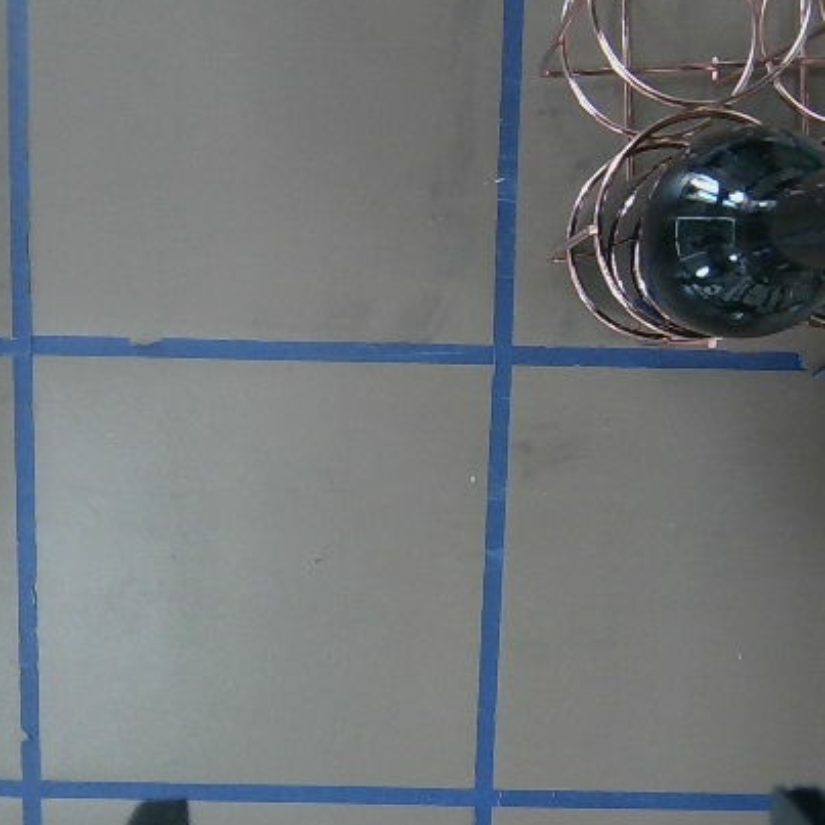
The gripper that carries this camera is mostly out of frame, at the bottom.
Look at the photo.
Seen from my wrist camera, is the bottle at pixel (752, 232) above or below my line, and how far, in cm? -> 11.8 cm up
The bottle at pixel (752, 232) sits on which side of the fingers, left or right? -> right
